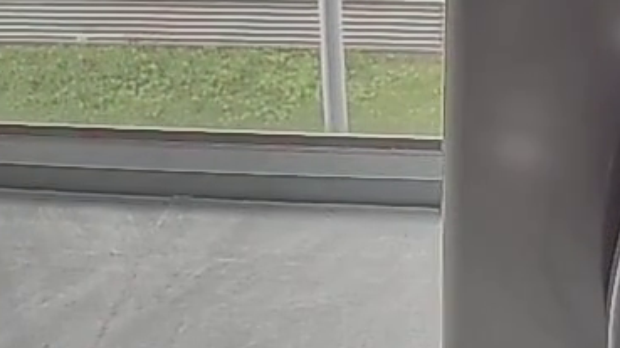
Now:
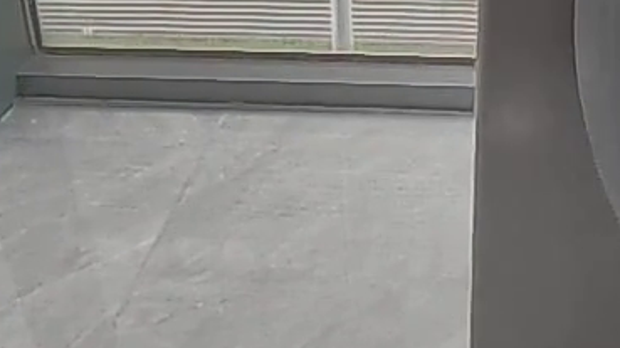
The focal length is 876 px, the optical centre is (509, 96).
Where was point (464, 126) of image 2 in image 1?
[438, 214]
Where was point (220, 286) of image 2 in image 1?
out of view
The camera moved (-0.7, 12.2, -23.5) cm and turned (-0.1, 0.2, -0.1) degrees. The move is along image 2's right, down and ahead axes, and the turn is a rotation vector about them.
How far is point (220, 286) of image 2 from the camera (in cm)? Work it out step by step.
Same point in image 1: out of view, so can't triangulate
Depth ≈ 96.2 cm
